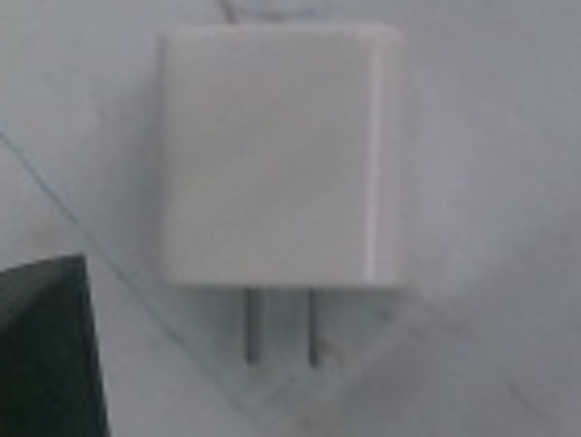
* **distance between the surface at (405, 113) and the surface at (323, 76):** 1 inch
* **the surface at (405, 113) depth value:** 7 inches
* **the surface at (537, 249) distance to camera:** 7 inches
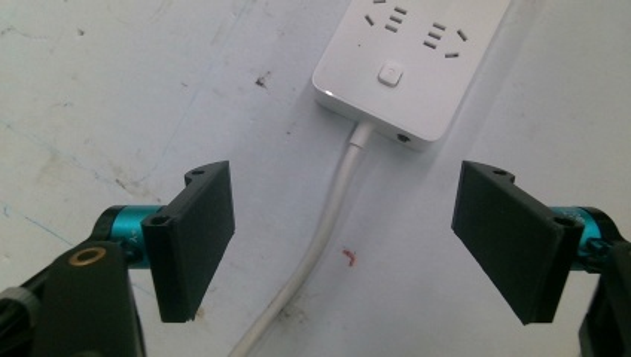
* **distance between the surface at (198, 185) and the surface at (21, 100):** 10 inches
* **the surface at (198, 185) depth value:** 4 inches
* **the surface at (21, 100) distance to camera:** 10 inches
